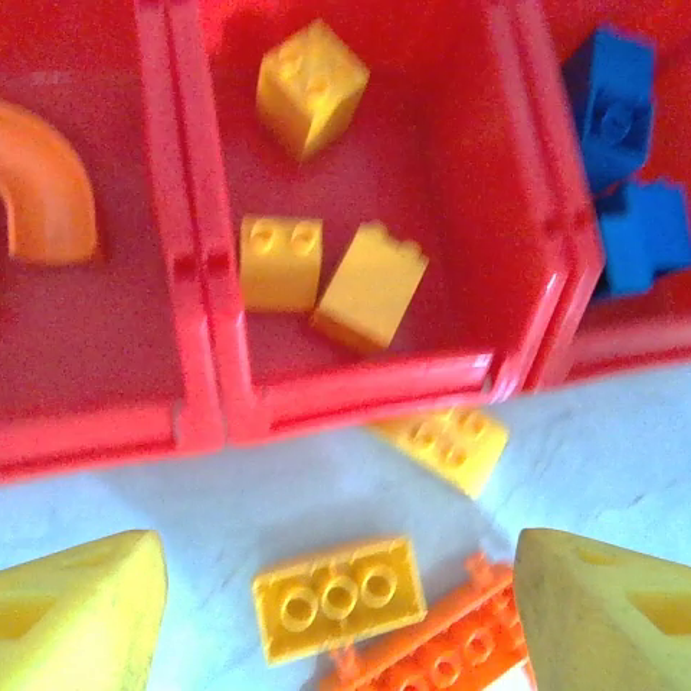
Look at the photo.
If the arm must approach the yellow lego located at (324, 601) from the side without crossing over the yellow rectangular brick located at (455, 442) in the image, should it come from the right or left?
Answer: left
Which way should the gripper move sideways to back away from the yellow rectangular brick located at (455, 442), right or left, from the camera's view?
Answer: left
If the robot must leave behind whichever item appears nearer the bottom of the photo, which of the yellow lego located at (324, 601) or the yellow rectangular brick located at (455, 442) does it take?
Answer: the yellow rectangular brick
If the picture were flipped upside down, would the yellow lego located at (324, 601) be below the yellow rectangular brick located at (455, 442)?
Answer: no
